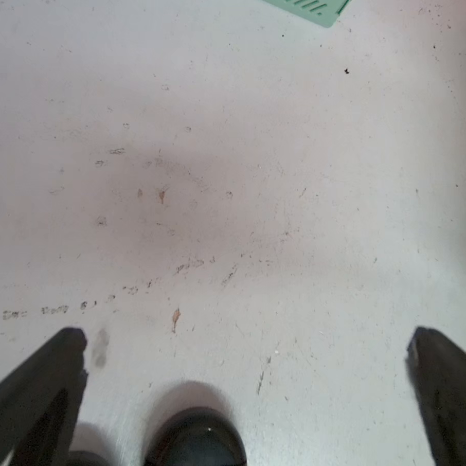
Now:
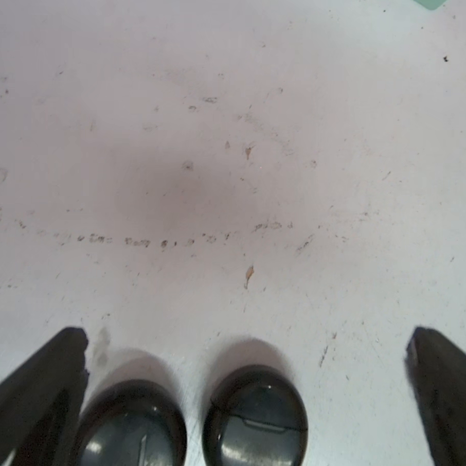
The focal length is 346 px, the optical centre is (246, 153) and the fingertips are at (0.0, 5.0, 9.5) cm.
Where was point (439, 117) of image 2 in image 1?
[347, 126]
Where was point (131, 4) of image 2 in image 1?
[24, 70]
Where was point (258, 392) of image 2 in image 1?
[192, 437]
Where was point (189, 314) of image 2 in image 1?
[117, 371]
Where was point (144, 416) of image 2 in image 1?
out of view
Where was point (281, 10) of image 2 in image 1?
[181, 51]
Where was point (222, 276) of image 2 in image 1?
[148, 326]
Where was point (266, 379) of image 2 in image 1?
[201, 422]
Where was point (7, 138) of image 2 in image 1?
out of view
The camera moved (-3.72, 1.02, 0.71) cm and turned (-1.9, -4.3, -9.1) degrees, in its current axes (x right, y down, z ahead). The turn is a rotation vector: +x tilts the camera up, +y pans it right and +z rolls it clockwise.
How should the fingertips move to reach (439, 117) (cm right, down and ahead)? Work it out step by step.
In image 1: (347, 126)
Lens distortion: small
Without the rotation = (347, 126) rotated by (1.9, 4.3, 9.1) degrees = (380, 133)
Shift in x = 380 - 439 = -59 px
Pixels from centre = 380 - 246 = 134 px
Depth = (focal length × move right - pixels from centre × move ahead) / shift = (346 × (-3.72) - 134 × 0.71) / (-59) = (-1287.12 - 95.14) / (-59) = -1382.26 / (-59) = 23.4 cm
Right of the camera ≈ 13.0 cm
Down from the camera ≈ -2.3 cm
Offset = (right, down, depth) - fingertips = (13.0, -2.3, 23.4) - (0.0, 5.0, 9.5) = (13.0, -7.3, 13.9) cm
Between the fingers? no
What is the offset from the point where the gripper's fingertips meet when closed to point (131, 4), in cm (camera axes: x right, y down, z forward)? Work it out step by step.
In image 1: (24, 70)
Lens distortion: small
Without the rotation = (24, 70) rotated by (1.9, 4.3, 9.1) degrees = (73, 30)
Shift in x = 73 - 131 = -58 px
Pixels from centre = 73 - 246 = -173 px
Depth = (focal length × move right - pixels from centre × move ahead) / shift = (346 × (-3.72) - (-173) × 0.71) / (-58) = (-1287.12 - (-122.83)) / (-58) = -1164.29 / (-58) = 20.1 cm
Right of the camera ≈ -6.7 cm
Down from the camera ≈ -8.2 cm
Offset = (right, down, depth) - fingertips = (-6.7, -8.2, 20.1) - (0.0, 5.0, 9.5) = (-6.7, -13.2, 10.6) cm
Between the fingers? no
